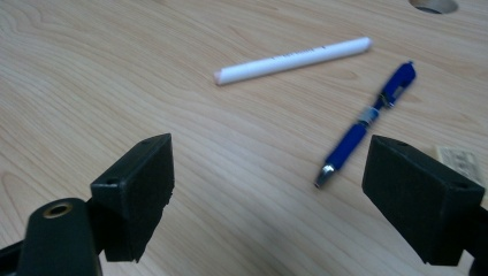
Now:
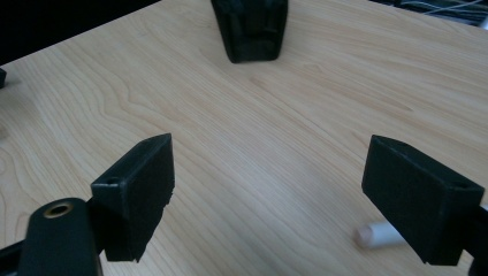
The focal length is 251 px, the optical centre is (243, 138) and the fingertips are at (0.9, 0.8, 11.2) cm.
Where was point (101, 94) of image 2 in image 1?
[13, 18]
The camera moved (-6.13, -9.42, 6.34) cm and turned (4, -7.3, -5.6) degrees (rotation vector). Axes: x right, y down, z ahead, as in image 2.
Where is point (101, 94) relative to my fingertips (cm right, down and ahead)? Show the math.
In image 1: (13, 18)
Lens distortion: small
Without the rotation = (13, 18) rotated by (-4, 7.3, 5.6) degrees = (82, 31)
Parallax in y = 31 − 94 = -63 px
Pixels from centre = 31 − 138 = -107 px
Depth = (focal length × move down − pixels from centre × move ahead) ÷ parallax = (251 × (-9.42) − (-107) × 6.34) ÷ (-63) = (-2364.42 − (-678.38)) ÷ (-63) = -1686.04 ÷ (-63) = 26.8 cm
Right of the camera = (x − centre x) × depth ÷ focal length = (101 − 243) × 26.8 ÷ 251 = -15.2 cm
Down from the camera = (y − centre y) × depth ÷ focal length = (94 − 138) × 26.8 ÷ 251 = -4.7 cm
Offset = (right, down, depth) − fingertips = (-15.2, -4.7, 26.8) − (0.9, 0.8, 11.2) = (-16.1, -5.5, 15.6) cm
If I closed now, would that point be between the fingertips? no
